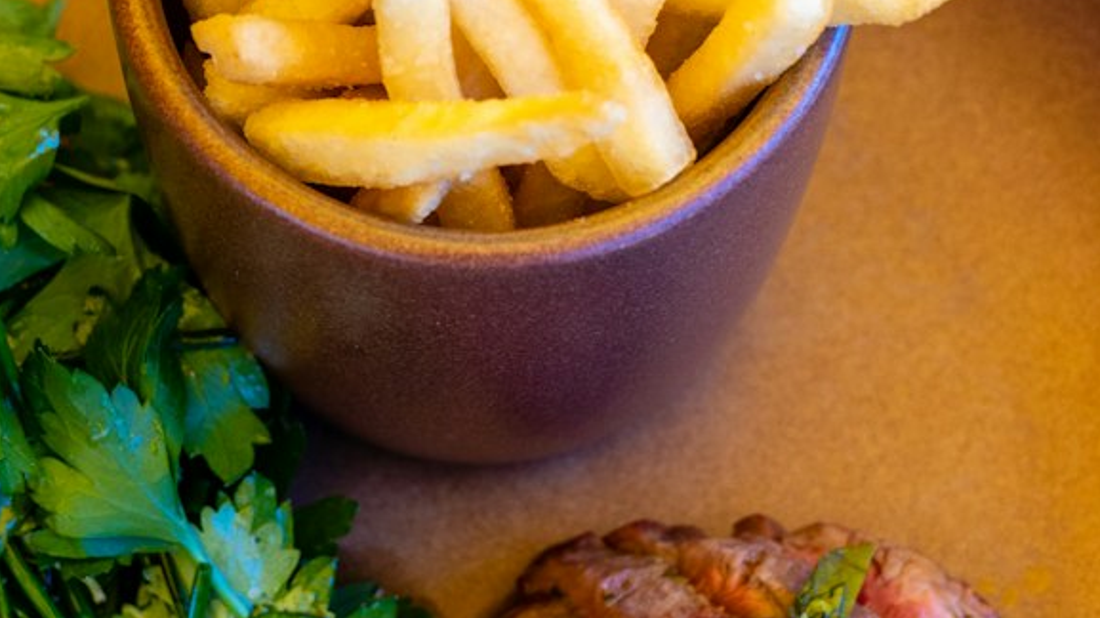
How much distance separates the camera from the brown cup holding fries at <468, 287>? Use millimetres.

441 millimetres

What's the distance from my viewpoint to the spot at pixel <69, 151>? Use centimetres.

49.6 centimetres

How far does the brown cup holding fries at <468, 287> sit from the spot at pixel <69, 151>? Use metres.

0.073 metres

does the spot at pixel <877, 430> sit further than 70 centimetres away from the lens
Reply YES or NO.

NO

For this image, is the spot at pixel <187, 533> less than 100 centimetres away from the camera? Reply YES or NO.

YES

